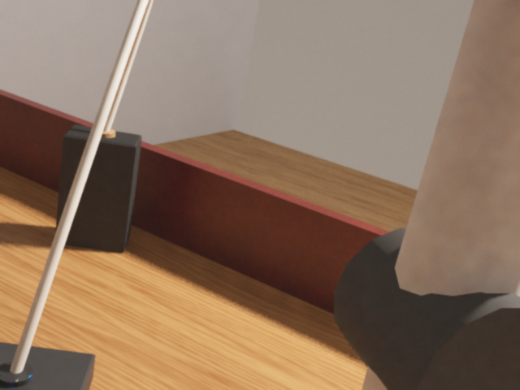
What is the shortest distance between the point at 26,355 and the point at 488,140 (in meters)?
0.39

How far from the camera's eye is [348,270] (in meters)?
0.46

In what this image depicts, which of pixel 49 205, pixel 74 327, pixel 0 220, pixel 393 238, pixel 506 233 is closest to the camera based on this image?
pixel 506 233

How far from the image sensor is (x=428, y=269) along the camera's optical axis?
1.314 feet

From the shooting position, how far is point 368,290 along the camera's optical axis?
438mm

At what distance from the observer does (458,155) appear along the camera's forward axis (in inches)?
15.04

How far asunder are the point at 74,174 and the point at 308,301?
0.31m

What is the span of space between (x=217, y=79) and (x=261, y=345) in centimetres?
432.7

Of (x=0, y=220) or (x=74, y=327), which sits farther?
(x=0, y=220)

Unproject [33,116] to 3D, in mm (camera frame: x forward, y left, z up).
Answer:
(1000, 327, 113)

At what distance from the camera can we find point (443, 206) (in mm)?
391

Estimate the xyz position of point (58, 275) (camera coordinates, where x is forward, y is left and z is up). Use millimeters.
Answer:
(772, 225, -90)

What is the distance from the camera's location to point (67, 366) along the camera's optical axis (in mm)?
574

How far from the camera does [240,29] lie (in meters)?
4.95

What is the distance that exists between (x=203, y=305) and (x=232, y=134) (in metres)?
4.43

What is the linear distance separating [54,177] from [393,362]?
720 mm

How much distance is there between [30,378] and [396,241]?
0.31 meters

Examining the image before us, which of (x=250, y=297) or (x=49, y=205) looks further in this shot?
(x=49, y=205)

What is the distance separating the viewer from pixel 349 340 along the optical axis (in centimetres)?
46.6

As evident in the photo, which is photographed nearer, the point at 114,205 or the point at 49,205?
the point at 114,205

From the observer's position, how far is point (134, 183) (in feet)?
2.79

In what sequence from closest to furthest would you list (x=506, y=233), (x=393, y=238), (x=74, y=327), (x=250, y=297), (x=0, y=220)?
(x=506, y=233) < (x=393, y=238) < (x=74, y=327) < (x=250, y=297) < (x=0, y=220)

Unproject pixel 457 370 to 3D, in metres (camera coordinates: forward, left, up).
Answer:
(0.383, -0.109, -0.097)
